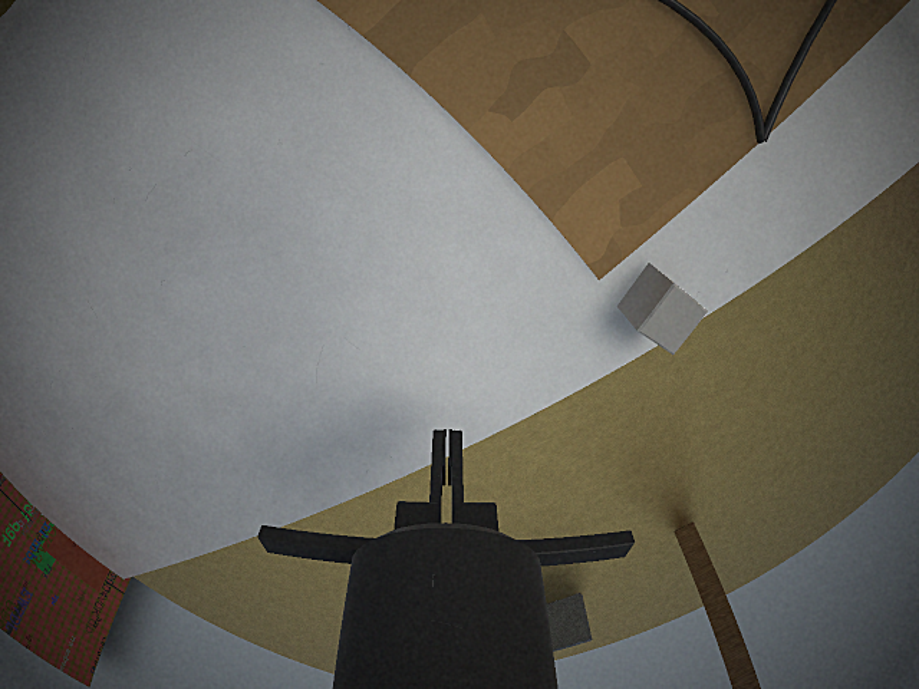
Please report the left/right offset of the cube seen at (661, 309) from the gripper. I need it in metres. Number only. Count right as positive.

+0.095

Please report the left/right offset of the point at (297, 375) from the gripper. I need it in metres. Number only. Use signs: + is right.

-0.084

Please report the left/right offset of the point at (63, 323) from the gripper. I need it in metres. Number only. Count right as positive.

-0.275

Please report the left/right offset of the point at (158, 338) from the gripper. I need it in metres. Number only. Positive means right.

-0.175

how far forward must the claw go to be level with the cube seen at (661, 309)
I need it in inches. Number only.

1.0

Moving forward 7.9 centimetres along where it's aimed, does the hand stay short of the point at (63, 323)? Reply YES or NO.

NO.

